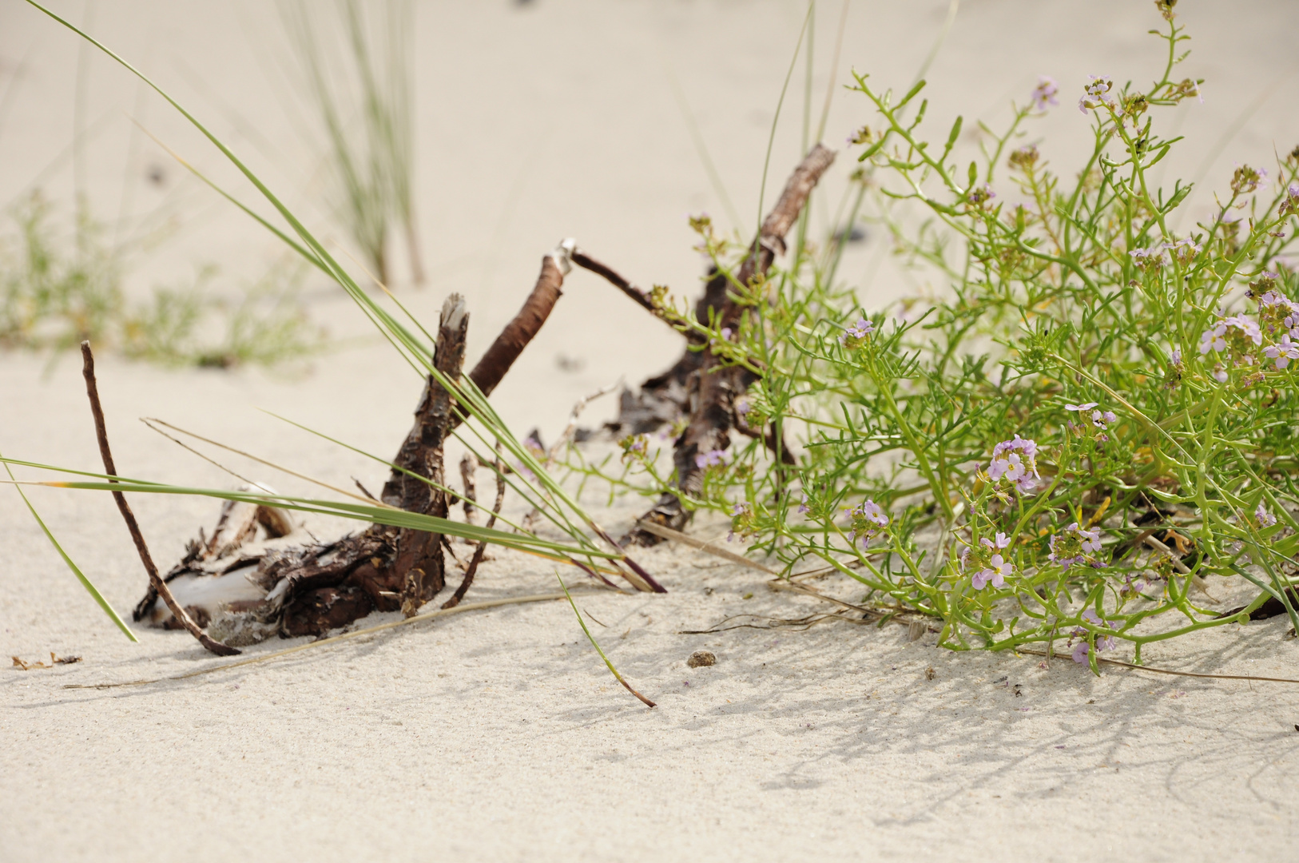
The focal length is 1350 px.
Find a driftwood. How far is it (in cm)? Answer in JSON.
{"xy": [356, 560], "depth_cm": 48.0}
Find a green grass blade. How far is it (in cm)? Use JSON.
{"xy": [597, 646], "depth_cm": 42.3}
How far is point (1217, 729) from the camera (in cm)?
39.6
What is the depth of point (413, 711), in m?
0.427
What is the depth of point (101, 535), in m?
0.576
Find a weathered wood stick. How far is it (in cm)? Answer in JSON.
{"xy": [709, 367], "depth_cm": 56.6}
